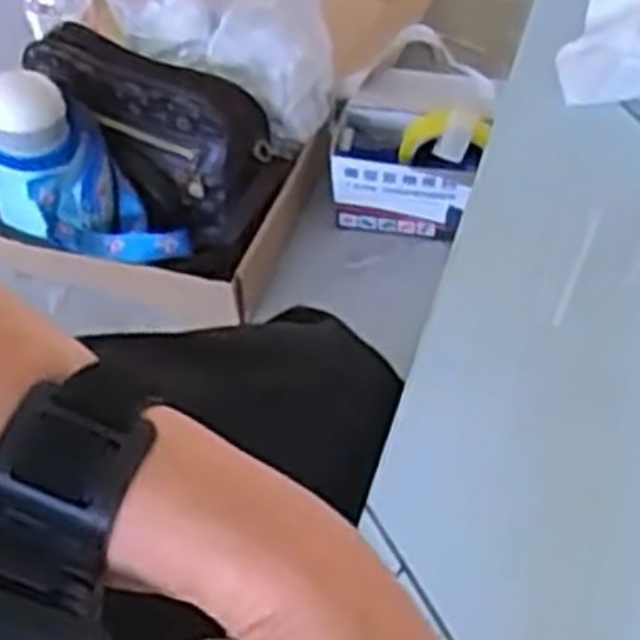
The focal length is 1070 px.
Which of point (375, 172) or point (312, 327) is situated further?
point (375, 172)

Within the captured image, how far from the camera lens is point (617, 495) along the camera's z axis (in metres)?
0.41

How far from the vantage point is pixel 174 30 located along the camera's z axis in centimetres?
107.5

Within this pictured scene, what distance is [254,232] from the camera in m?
1.06

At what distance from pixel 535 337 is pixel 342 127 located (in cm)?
66.4

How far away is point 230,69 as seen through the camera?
1050 millimetres

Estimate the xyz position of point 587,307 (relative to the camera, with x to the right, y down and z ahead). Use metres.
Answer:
(0.116, -0.006, 0.457)

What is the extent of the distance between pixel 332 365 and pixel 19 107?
61.6 cm

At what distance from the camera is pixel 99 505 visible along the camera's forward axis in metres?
0.28

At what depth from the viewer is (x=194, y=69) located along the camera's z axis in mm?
1050

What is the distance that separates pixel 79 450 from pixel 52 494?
12mm

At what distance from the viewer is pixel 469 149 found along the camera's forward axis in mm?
1046

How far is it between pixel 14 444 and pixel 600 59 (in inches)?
14.94

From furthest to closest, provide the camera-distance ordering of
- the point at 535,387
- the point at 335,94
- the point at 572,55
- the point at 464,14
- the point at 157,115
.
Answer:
1. the point at 464,14
2. the point at 335,94
3. the point at 157,115
4. the point at 572,55
5. the point at 535,387

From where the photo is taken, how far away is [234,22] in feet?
3.42

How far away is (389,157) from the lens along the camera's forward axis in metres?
1.05

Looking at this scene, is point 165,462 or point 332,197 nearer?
point 165,462

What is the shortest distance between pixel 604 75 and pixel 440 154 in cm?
46.7

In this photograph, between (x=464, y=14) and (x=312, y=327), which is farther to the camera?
(x=464, y=14)

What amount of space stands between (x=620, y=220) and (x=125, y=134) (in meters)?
0.66

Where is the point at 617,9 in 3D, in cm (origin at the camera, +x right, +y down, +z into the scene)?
(15.4, -16.1, 54.6)

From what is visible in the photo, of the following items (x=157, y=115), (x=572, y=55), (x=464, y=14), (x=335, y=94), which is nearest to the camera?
(x=572, y=55)

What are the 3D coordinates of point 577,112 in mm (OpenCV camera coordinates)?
(132, -107, 541)
